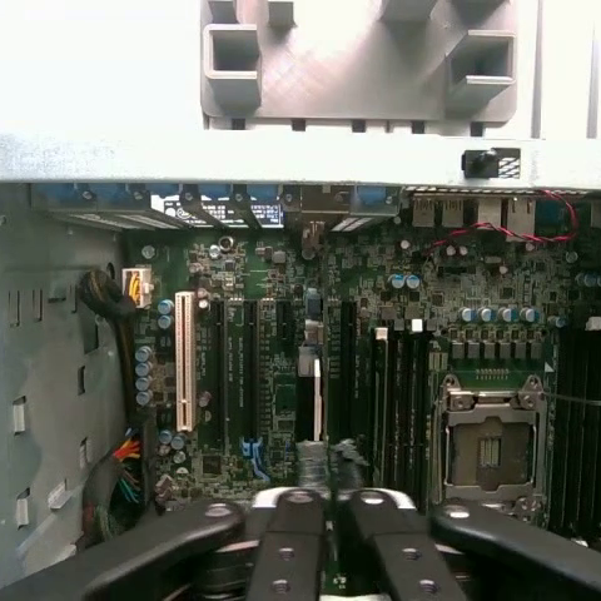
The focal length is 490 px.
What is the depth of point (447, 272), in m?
0.309
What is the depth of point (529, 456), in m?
0.326
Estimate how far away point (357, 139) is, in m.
0.160
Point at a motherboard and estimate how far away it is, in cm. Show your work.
Location: (398, 338)
Edge pixels: (135, 347), (558, 362)
Span in pixels = √((558 - 135)² + (362 - 347)²) = 423 px
Actual span ≈ 27.5 cm
Depth = focal length × actual span / span in pixels = 490 × 27.5 / 423 = 31.9 cm
